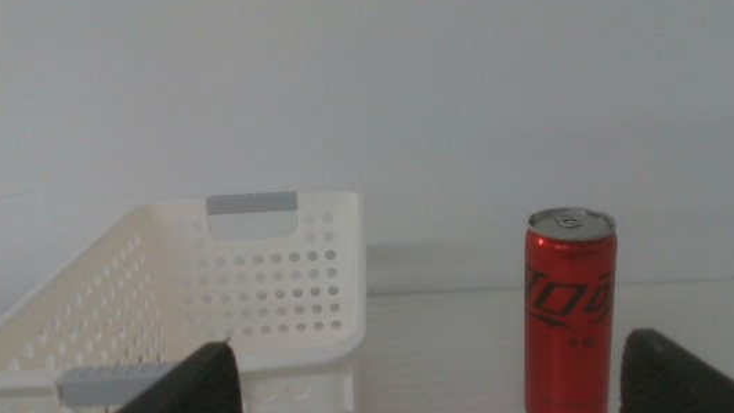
Q: side-to-side offset of the slim red soda can located at column 571, row 322 from fingertips
A: Looks like 98 mm right.
Q: Along the approach vector, what's the offset from the TCP to the slim red soda can located at column 571, row 322?
A: Roughly 246 mm.
